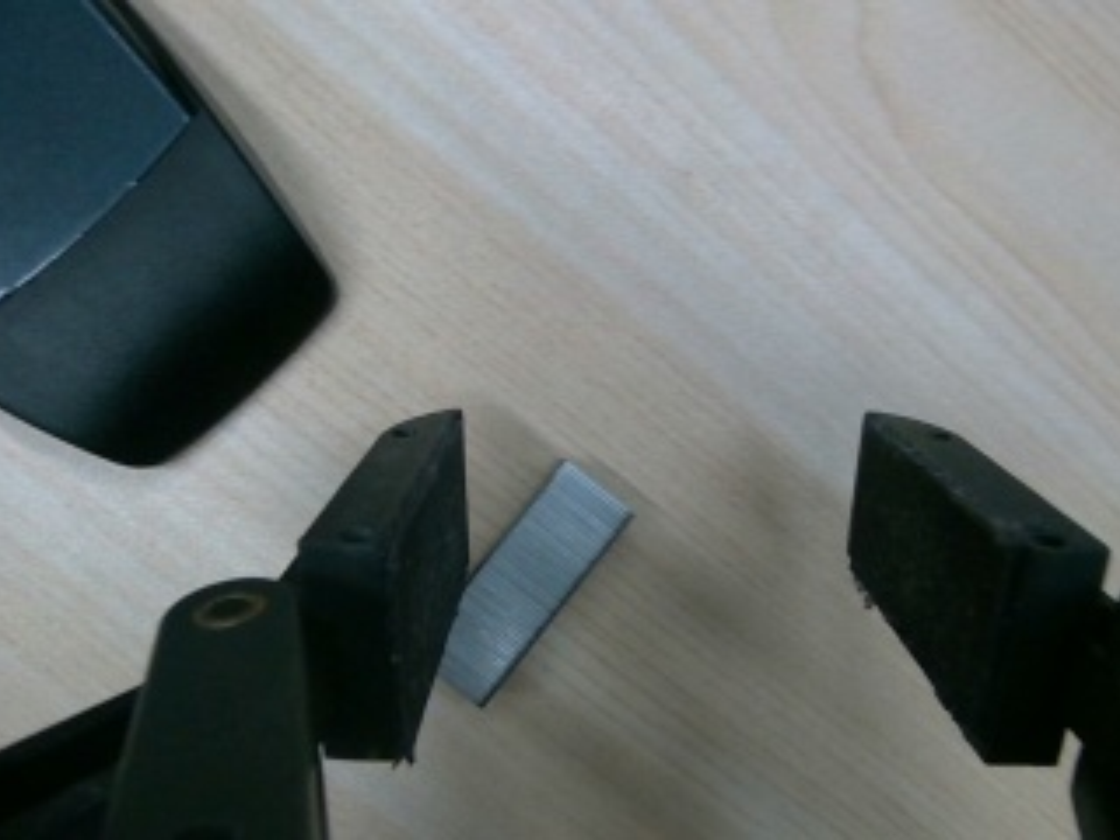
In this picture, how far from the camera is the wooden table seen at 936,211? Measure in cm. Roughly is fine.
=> 12 cm
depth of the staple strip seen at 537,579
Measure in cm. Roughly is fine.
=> 11 cm
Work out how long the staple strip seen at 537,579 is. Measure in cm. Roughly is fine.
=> 4 cm
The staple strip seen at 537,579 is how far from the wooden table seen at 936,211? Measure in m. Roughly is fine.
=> 0.09 m
